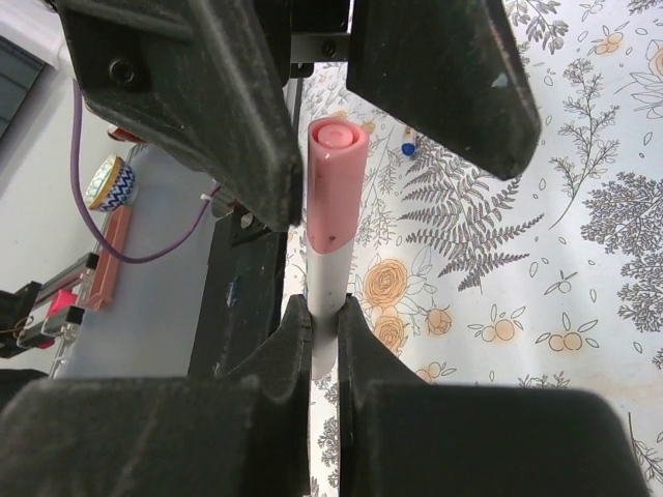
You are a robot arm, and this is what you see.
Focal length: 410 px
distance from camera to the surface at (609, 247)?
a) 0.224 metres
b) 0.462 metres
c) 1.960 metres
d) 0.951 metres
a) 0.224 metres
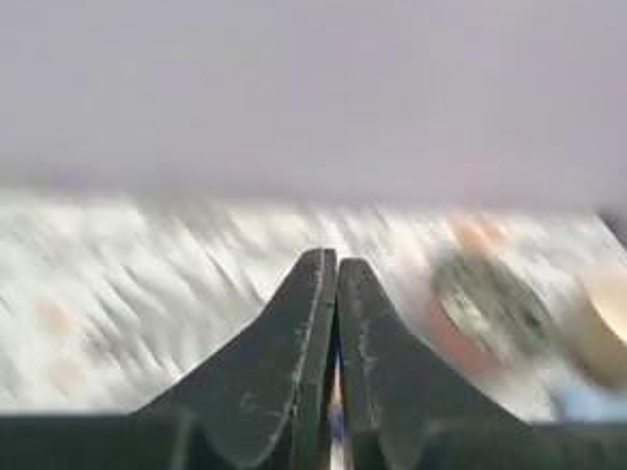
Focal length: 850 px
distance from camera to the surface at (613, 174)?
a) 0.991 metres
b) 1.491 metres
a) 0.991 metres
